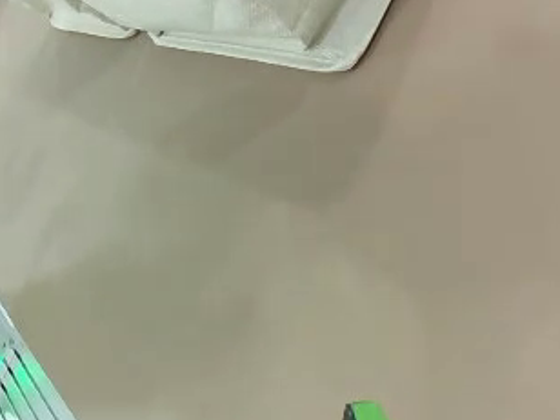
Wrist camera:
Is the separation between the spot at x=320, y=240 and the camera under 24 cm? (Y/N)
N
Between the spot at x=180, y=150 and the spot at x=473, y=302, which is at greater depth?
the spot at x=180, y=150
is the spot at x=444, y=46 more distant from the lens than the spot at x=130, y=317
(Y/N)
N
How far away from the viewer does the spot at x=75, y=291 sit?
55.4 cm
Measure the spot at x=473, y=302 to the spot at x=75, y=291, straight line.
37.2 cm
